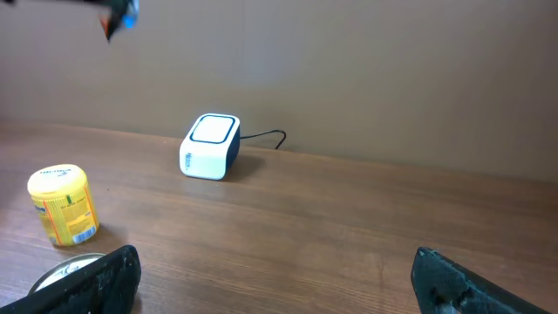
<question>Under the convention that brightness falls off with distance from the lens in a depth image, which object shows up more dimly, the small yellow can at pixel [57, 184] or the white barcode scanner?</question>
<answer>The white barcode scanner</answer>
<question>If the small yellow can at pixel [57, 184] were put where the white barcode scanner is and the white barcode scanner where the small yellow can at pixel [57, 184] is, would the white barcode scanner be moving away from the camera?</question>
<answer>No</answer>
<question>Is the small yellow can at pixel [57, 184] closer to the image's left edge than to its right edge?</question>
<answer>Yes</answer>
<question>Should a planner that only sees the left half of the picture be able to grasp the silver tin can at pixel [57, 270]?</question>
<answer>Yes</answer>
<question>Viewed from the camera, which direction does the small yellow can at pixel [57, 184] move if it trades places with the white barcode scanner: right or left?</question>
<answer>Right</answer>
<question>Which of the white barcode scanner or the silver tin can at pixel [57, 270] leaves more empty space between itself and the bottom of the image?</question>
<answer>The white barcode scanner</answer>
